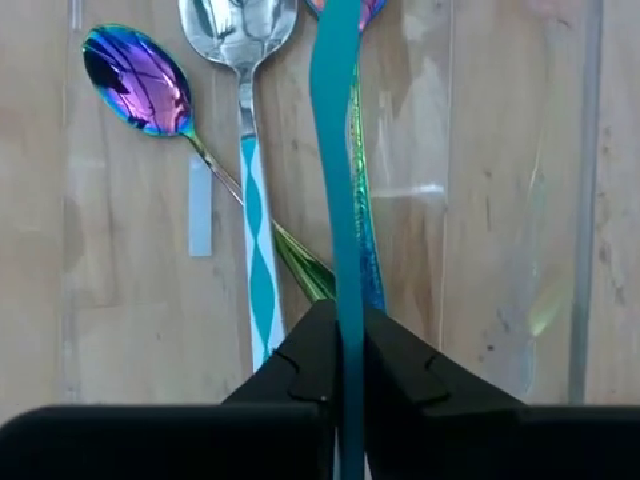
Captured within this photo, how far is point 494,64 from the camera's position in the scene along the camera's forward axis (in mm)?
149

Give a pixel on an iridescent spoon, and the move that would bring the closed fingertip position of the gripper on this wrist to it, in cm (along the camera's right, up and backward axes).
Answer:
[143,82], offset (-6.9, 7.6, -4.3)

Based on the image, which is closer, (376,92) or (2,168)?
(376,92)

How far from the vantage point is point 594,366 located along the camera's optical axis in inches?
5.74

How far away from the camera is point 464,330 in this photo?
15.1 cm

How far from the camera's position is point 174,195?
0.16 m

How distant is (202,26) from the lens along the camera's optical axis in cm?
15.6

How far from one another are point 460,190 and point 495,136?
0.069 ft

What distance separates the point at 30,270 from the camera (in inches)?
6.85

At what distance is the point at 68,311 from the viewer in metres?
0.17

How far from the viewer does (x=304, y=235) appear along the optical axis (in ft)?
0.52

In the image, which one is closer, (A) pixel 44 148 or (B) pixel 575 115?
(B) pixel 575 115

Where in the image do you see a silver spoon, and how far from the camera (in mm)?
(232,24), 154 mm

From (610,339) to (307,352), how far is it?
12.1cm

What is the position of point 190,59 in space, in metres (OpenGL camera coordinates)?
(-0.050, 0.069, -0.161)

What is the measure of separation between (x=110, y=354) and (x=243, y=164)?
0.09 meters

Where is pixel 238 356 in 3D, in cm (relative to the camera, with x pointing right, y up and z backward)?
(-3.1, -4.4, -16.3)

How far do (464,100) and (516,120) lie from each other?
1.8 cm
